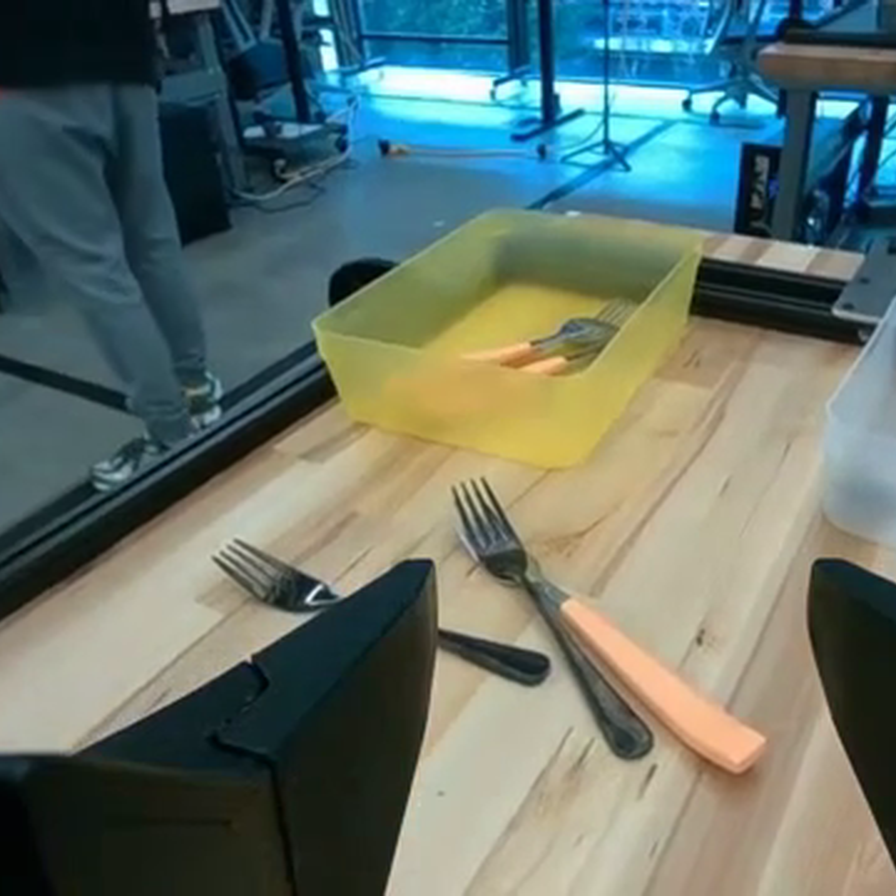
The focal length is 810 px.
The alignment correction needed for the orange-handled fork at (708, 730) in the gripper frame is 5 centimeters to the right and 15 centimeters down.
Measured against the claw, the grey fork at (486, 531) lies left.
The straight-line distance between the gripper tips and the dark fork at (272, 581) is 33 centimeters.
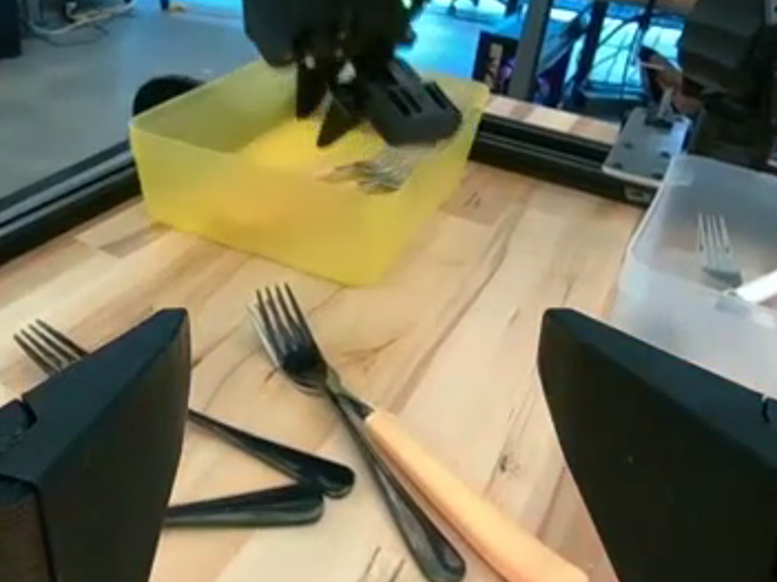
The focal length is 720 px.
The alignment correction needed for the orange handle in the gripper frame is 7 centimeters to the right and 15 centimeters down.
